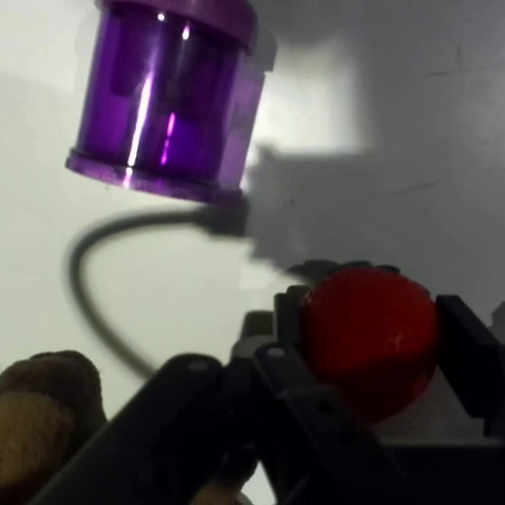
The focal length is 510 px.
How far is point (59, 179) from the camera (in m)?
0.185
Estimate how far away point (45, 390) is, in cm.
18.0
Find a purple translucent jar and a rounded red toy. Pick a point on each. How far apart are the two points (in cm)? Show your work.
Purple translucent jar: pixel (167, 105), depth ≈ 14.0 cm
Rounded red toy: pixel (365, 329), depth ≈ 14.6 cm
Gap in the image plane ≈ 8.2 cm
Depth gap = 14.6 - 14.0 = 0.6 cm
Total distance = √(gap in the image plane² + depth gap²) = √(8.2² + 0.6²) = 8.2 cm
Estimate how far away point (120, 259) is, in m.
0.190
